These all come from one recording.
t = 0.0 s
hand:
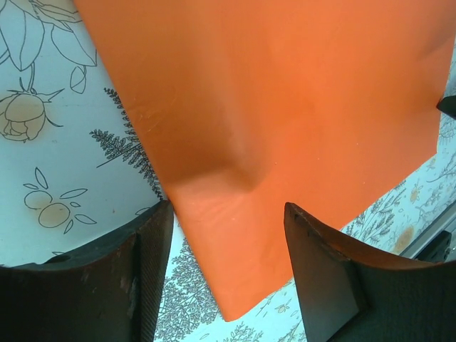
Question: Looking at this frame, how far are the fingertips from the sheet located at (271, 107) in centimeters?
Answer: 6.2 cm

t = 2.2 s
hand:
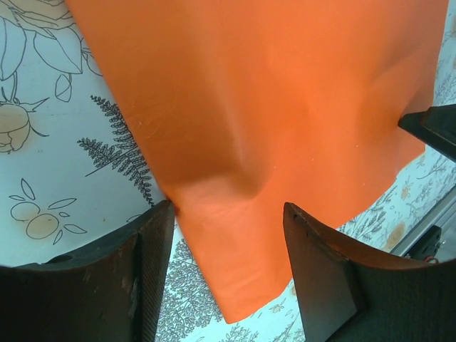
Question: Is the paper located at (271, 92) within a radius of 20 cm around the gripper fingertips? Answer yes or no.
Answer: yes

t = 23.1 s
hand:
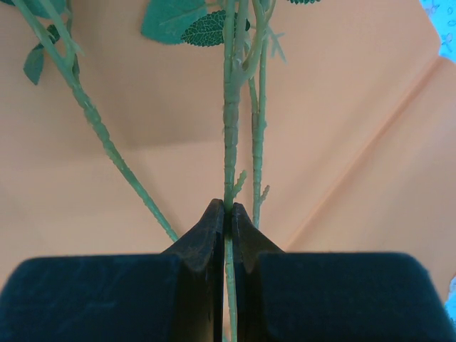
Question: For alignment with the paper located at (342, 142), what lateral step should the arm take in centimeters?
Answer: right: 9.5 cm

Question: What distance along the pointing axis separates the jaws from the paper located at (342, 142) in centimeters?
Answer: 8.7 cm

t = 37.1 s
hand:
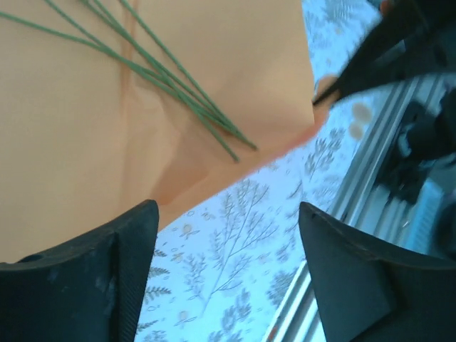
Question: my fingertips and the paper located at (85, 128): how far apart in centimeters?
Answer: 23.9 cm

